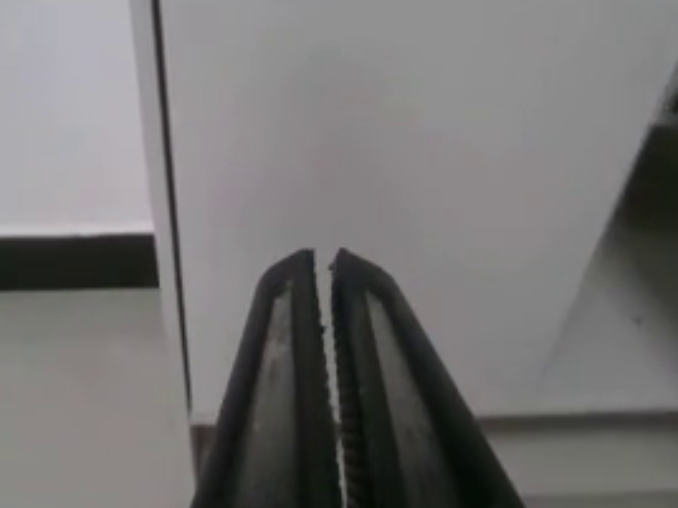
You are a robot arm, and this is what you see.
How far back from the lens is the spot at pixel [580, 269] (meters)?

0.423

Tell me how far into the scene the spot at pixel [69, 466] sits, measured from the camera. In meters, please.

0.569

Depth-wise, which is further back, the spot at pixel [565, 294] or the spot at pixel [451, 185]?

spot at pixel [565, 294]

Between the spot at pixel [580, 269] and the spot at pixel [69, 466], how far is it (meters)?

0.373

